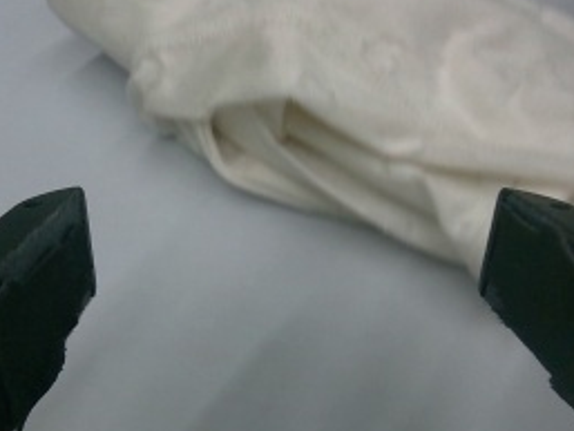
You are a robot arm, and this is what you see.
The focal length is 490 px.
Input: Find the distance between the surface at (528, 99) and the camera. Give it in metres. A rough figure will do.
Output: About 0.15 m
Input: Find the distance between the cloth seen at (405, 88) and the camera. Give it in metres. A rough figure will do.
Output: About 0.15 m
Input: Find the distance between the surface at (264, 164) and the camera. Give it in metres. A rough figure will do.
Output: About 0.17 m
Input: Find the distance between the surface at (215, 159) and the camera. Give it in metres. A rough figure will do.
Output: About 0.16 m
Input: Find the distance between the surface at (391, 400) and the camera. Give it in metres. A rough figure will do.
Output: About 0.12 m
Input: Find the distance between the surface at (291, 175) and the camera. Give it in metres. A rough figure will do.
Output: About 0.16 m
